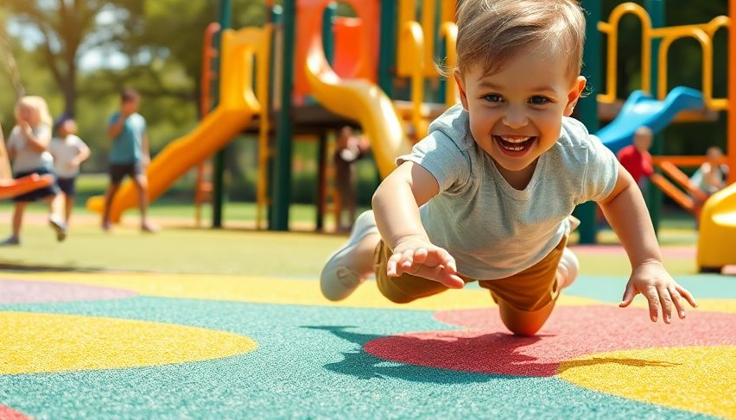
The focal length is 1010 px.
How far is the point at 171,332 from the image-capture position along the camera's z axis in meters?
3.08

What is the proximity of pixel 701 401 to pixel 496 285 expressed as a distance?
110 cm

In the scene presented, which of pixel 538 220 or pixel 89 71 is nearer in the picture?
pixel 538 220

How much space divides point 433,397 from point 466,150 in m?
0.79

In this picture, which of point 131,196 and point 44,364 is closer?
point 44,364

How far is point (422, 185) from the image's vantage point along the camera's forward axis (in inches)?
98.0

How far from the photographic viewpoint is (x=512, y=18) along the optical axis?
2419 mm

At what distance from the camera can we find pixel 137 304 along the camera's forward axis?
13.0 feet

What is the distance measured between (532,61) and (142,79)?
37.5 m

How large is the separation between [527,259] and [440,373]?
68 cm

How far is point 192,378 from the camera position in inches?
89.6

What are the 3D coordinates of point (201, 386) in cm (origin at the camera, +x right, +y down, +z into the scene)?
(-35, 37, 216)

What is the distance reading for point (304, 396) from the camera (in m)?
2.06

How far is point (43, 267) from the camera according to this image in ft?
19.7

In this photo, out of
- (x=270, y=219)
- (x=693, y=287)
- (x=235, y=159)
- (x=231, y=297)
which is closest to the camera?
(x=231, y=297)

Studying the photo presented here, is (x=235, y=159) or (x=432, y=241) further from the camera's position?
(x=235, y=159)

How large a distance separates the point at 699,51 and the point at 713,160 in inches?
601

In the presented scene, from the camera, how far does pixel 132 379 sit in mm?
2247

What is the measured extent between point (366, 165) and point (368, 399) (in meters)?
42.2

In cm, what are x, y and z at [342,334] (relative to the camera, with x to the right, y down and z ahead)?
(-8, 39, 318)

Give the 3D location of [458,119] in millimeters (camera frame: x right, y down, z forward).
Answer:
(242, -243, 2696)

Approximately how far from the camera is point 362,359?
262 centimetres

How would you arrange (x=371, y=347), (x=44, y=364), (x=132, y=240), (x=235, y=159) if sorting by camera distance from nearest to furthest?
1. (x=44, y=364)
2. (x=371, y=347)
3. (x=132, y=240)
4. (x=235, y=159)
